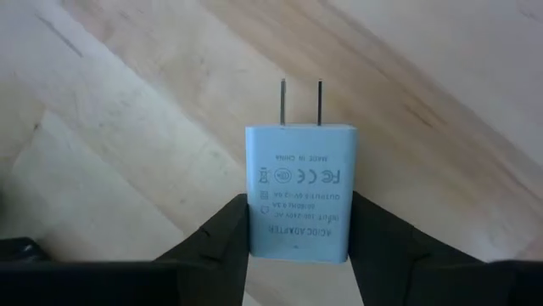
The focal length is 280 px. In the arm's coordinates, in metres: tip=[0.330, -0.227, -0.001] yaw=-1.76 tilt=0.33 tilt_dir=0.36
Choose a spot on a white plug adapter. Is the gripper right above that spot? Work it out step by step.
White plug adapter: at (300, 154)
Going straight down, the gripper lands at: (299, 203)
Error right in the image: about 0.002 m
Error up in the image: about 0.021 m
Image right, in the arm's axes = (cos(yaw), sin(yaw)) = (cos(-1.76), sin(-1.76)) = (-0.188, -0.982)
Image up, in the arm's axes = (-sin(yaw), cos(yaw)) = (0.982, -0.188)
Move = error right * image right + error up * image up = 0.002 * (-0.188, -0.982) + 0.021 * (0.982, -0.188) = (0.020, -0.006) m
Goal = tip + move = (0.330, -0.227) + (0.020, -0.006) = (0.350, -0.233) m
Distance to move = sqrt(0.020^2 + (-0.006)^2) = 0.021 m
Lined up (within 0.02 m)? 0.021 >= 0.02, so no
